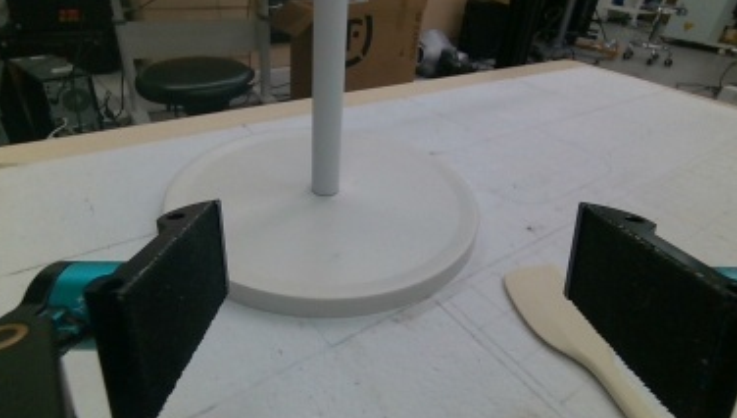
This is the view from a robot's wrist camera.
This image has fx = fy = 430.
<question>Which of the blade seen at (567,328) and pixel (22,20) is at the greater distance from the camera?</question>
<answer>Pixel (22,20)</answer>
